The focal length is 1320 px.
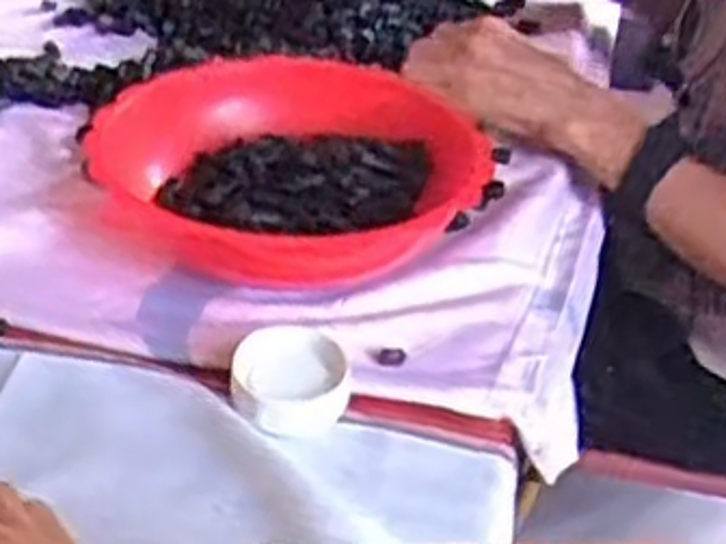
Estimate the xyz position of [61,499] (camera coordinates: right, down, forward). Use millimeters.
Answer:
(-149, 113, 638)

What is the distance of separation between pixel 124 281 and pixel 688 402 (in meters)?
0.437

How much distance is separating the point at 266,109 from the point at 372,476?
1.018 ft

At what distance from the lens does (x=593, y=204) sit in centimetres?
94.7

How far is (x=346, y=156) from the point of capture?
846mm

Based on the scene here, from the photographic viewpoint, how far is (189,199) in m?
0.831

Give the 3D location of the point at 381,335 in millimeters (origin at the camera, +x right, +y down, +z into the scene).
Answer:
(10, 37, 763)

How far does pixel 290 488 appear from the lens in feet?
2.116

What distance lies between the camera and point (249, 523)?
63.1 centimetres

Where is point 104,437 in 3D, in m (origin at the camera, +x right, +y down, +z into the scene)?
(-0.132, 0.085, 0.666)

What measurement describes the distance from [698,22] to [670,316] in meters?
0.323

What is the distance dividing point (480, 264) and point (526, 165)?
130 millimetres

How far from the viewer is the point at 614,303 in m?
0.994

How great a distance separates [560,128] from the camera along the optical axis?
0.927 meters

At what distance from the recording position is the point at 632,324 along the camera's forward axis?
986mm

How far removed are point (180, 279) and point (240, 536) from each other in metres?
0.189

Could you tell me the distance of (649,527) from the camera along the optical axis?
1276 millimetres
